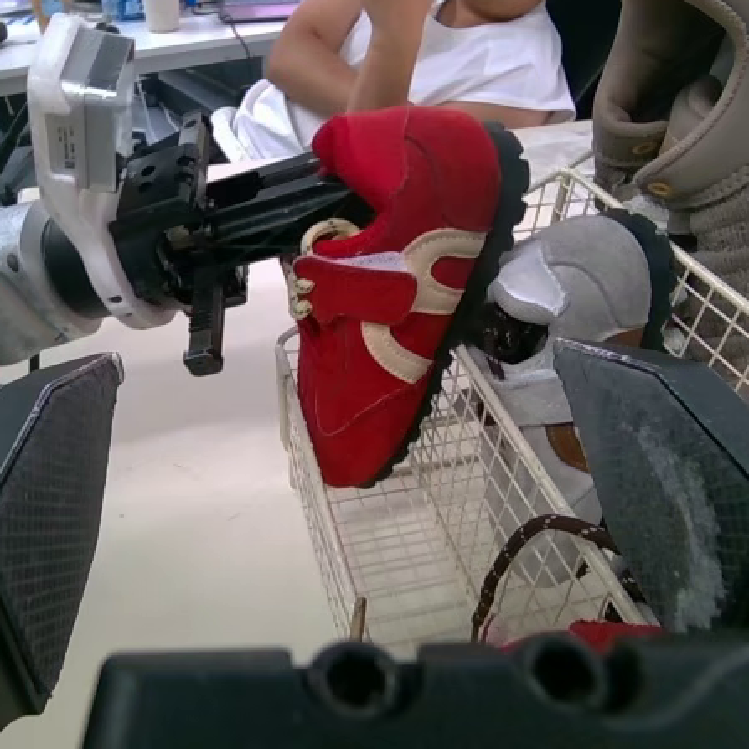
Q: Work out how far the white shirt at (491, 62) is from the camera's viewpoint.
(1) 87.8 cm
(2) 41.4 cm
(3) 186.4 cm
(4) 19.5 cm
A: 1
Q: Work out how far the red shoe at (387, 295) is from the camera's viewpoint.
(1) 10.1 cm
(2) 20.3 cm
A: 2
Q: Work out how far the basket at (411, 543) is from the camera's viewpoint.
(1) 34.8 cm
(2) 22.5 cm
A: 1
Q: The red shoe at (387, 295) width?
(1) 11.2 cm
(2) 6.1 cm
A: 2
